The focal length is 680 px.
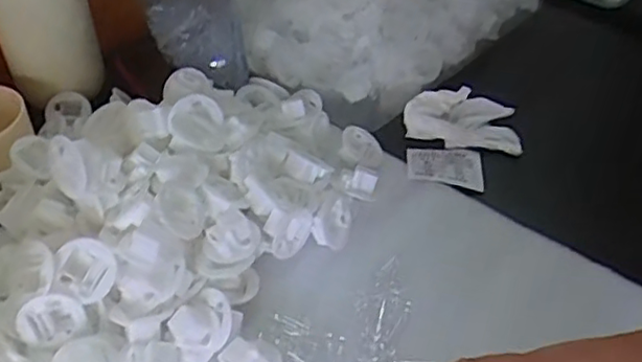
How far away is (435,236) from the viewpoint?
0.42 meters

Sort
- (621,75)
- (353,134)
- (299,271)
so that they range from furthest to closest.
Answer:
(621,75)
(353,134)
(299,271)

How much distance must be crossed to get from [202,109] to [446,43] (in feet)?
0.74

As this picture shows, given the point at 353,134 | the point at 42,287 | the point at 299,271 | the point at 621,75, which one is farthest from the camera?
the point at 621,75

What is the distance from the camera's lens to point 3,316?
13.86 inches

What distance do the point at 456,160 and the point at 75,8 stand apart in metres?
0.30

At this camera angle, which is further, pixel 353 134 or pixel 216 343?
pixel 353 134

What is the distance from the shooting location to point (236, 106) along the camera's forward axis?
1.600 ft

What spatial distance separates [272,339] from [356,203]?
0.11 metres

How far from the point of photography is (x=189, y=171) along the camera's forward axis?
1.262ft

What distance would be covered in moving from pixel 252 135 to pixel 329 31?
0.15 meters

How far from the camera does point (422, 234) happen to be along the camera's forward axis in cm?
42.3

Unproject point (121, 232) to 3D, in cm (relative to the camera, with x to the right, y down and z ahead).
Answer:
(-10.9, 2.8, 37.3)

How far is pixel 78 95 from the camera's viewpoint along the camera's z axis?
1.715ft

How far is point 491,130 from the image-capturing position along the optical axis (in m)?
0.51

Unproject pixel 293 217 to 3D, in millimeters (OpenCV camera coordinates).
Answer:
(-17, 22, 408)

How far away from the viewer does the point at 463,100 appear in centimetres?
51.4

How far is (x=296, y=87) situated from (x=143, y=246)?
0.737ft

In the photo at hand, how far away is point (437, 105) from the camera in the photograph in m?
0.51

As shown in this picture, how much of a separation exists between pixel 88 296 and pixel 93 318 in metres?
0.02

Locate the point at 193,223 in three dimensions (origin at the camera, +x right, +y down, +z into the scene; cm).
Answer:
(-6.9, 2.3, 37.3)

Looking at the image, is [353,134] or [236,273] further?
[353,134]

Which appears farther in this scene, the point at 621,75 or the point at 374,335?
the point at 621,75
